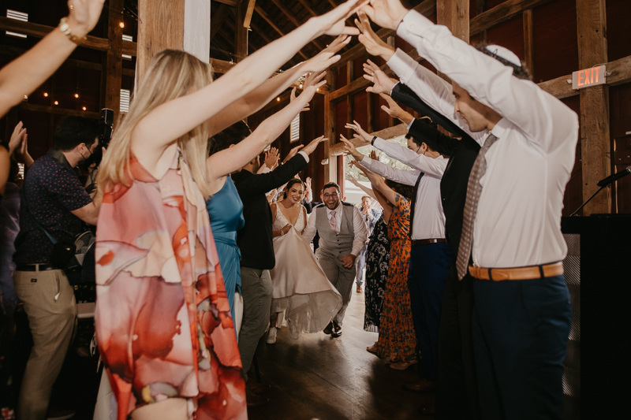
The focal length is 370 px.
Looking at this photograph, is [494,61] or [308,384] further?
[308,384]

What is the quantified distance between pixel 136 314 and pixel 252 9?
7435 mm

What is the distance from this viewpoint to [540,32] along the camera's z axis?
5027mm

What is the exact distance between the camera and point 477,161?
131 cm

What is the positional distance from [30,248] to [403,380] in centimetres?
245

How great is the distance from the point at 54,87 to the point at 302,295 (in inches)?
420

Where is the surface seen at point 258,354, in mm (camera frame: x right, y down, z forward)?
(-510, 1286, 3270)

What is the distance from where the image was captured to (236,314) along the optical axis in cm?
175

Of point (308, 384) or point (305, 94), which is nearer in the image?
point (305, 94)

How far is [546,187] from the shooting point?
1125mm

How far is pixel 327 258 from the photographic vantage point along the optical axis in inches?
158

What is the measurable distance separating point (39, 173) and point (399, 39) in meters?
7.16

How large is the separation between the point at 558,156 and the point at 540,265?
1.11 feet

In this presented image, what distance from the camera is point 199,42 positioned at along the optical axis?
5.28ft

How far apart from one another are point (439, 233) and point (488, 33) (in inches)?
187

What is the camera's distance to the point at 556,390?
113 cm

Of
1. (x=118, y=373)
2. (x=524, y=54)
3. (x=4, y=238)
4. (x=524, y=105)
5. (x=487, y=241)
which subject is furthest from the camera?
(x=524, y=54)

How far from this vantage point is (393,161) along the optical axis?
15.5 m

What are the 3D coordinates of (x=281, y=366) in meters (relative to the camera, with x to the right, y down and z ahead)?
(-0.27, 1.25, 2.92)

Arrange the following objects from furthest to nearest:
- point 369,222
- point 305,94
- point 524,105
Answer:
point 369,222, point 305,94, point 524,105

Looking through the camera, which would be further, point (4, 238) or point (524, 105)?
point (4, 238)

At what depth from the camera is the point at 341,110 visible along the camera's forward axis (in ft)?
29.4

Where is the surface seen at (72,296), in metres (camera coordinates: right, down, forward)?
(-1.24, 0.44, 1.87)
